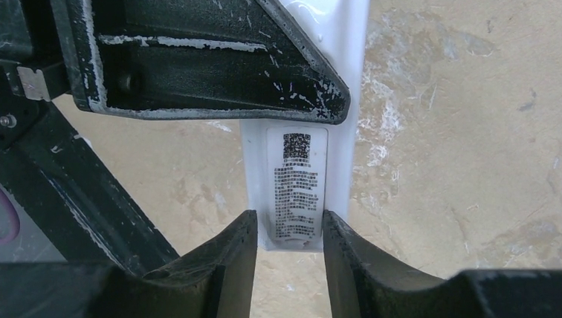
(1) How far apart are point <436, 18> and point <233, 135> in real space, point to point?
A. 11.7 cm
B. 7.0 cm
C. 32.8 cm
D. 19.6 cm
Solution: D.
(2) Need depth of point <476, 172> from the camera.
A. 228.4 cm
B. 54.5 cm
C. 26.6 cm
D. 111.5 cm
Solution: C.
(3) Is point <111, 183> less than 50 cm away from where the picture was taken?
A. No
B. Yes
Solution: B.
